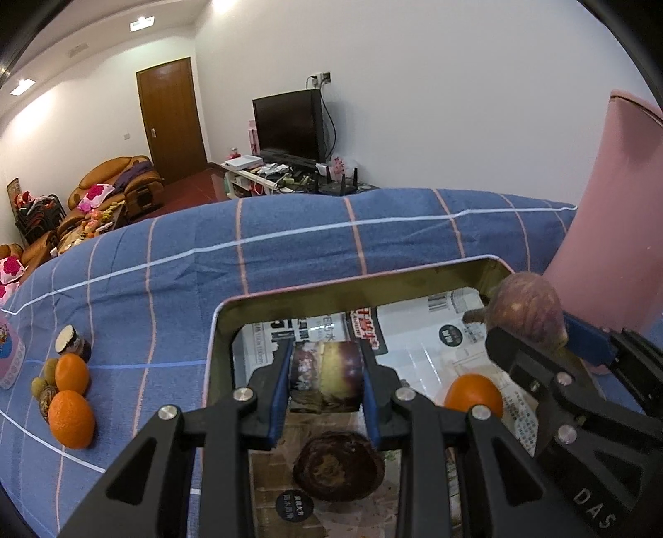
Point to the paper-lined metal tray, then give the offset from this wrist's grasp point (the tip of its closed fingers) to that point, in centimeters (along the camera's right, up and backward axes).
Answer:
[290,295], offset (-2.0, 2.7, -2.3)

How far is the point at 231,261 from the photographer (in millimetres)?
185

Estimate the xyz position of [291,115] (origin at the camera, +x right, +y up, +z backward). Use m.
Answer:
(-0.196, 1.014, -1.284)

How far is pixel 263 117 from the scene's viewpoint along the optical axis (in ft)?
4.956

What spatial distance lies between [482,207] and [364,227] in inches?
4.94

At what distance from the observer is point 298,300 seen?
15.8 centimetres

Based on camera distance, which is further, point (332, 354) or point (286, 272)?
point (286, 272)

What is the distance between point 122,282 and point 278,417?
205 mm

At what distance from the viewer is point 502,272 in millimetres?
155

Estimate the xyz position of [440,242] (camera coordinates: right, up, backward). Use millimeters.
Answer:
(96, 33, -192)

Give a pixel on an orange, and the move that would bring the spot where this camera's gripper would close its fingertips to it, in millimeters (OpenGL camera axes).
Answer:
(472,397), offset (74, -22, 29)

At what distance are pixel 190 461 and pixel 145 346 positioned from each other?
15.0cm

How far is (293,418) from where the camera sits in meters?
0.130

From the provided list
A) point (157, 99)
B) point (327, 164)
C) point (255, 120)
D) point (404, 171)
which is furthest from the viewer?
point (157, 99)

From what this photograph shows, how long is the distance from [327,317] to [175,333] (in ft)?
0.401

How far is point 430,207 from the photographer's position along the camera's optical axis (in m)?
0.202

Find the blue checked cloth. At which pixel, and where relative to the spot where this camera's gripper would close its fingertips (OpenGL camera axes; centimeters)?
(290, 235), offset (-2.5, 7.1, -5.8)

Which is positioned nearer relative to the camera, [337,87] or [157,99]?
[337,87]

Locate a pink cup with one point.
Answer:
[8,356]

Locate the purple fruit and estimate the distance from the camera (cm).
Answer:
(524, 310), 8.7 cm

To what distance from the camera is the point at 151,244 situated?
0.617 ft

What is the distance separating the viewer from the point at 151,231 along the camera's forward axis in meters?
0.193
